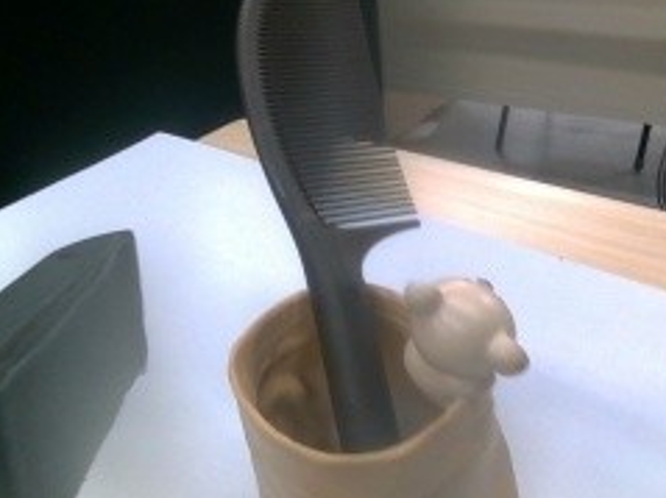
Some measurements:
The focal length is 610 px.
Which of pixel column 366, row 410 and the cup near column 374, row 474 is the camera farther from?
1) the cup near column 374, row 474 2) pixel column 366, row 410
2) pixel column 366, row 410
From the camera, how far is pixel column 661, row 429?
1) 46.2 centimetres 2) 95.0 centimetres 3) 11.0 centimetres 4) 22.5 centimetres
4) 22.5 centimetres
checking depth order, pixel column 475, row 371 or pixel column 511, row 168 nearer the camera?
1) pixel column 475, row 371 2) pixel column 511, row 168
1) pixel column 475, row 371
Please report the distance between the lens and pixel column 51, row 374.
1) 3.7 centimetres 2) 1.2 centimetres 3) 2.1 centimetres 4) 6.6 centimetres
4) 6.6 centimetres
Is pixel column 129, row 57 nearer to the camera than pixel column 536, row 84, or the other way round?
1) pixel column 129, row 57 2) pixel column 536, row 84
1) pixel column 129, row 57
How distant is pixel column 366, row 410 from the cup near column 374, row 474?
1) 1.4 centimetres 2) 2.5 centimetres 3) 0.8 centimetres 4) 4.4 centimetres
2) 2.5 centimetres
